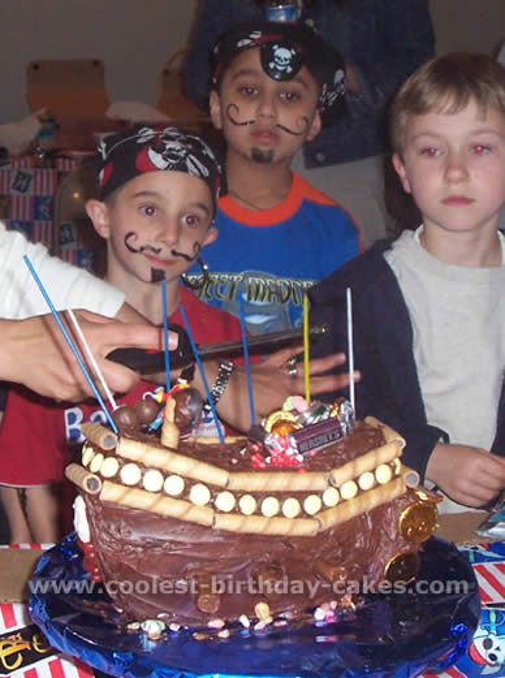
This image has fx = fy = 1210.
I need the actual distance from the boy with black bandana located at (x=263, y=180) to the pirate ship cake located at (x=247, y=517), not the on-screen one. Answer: 0.94 m
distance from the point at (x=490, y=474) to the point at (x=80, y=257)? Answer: 1.05 m
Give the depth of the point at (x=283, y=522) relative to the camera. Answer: 1.04 m
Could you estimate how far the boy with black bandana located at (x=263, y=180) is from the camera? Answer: 1.88 m
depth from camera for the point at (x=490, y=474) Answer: 1.45 m
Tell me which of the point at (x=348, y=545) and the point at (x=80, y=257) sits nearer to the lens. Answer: The point at (x=348, y=545)
